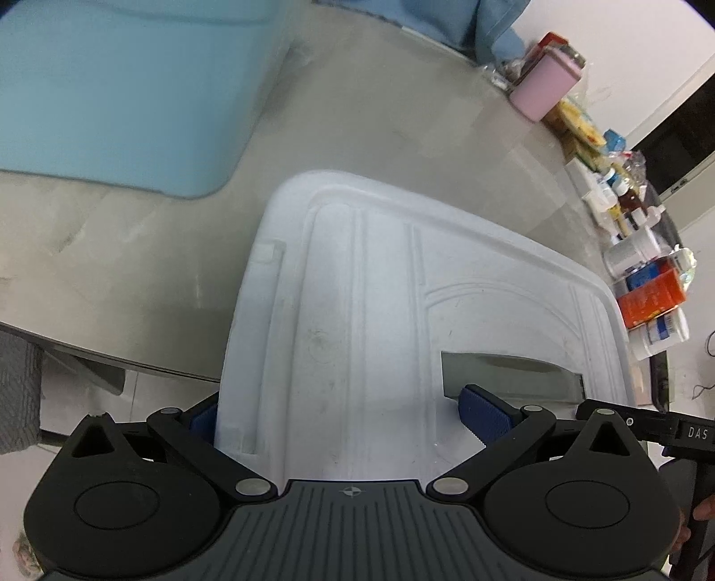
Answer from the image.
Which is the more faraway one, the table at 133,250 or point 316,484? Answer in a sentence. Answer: From the camera's viewpoint, the farther of the table at 133,250 and point 316,484 is the table at 133,250.
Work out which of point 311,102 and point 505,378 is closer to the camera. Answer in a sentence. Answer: In the depth comparison of point 311,102 and point 505,378, the closer one is point 505,378.
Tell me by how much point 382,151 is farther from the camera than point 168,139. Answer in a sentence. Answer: Depth-wise, point 382,151 exceeds point 168,139 by 0.126 m.
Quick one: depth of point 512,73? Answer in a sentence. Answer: From the lens, point 512,73 is about 0.568 m away.
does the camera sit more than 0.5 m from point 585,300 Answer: No.
